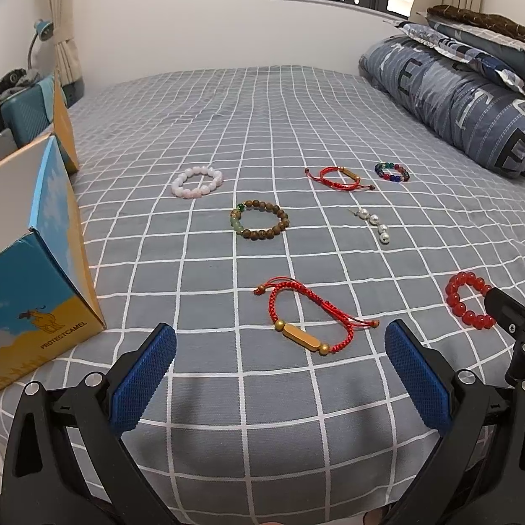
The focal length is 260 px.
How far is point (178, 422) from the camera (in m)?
0.130
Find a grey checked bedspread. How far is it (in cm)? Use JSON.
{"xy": [255, 429], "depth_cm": 13.3}
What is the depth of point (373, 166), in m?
0.404
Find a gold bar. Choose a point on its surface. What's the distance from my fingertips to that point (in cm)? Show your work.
Where the fingertips would meet: pixel (279, 322), depth ≈ 13.1 cm
Gold bar: pixel (290, 331), depth ≈ 18.0 cm
Ahead = object depth − fingertip depth = 18.0 − 13.1 = 4.9 cm
Right of the fingertips ≈ 0.7 cm
Down from the fingertips ≈ 2.0 cm
Total distance = √(ahead² + right² + down²) = √(4.9² + 0.7² + 2.0²) = 5.3 cm
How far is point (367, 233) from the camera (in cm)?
27.2
